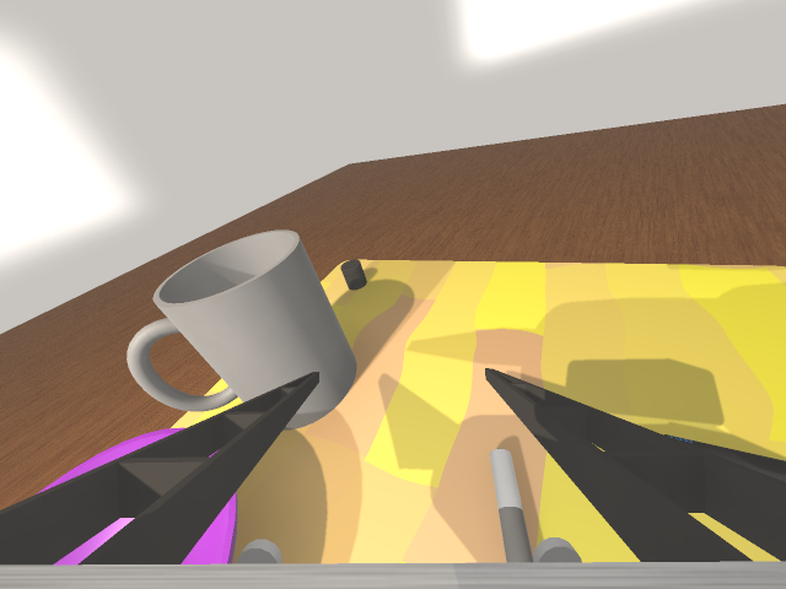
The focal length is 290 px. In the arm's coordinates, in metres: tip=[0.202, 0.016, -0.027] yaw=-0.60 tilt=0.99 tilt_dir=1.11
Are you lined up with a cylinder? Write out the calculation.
Cylinder: at (354, 274)
Where the gripper would land if it went straight down: (416, 417)
Offset right in the picture ≈ -0.054 m
Offset up in the picture ≈ 0.165 m
Picture right, in the arm's axes = (cos(yaw), sin(yaw)) = (cos(-0.60), sin(-0.60)) = (0.825, -0.565)
Picture up, in the arm's axes = (-sin(yaw), cos(yaw)) = (0.565, 0.825)
Move = offset right × picture right + offset up × picture up = -0.054 × (0.825, -0.565) + 0.165 × (0.565, 0.825) = (0.049, 0.167) m
Target = tip + move = (0.202, 0.016) + (0.049, 0.167) = (0.251, 0.183) m
Distance to move = √(0.049² + 0.167²) = 0.174 m
Lined up (within 0.02 m)? 0.174 ≥ 0.02, so no
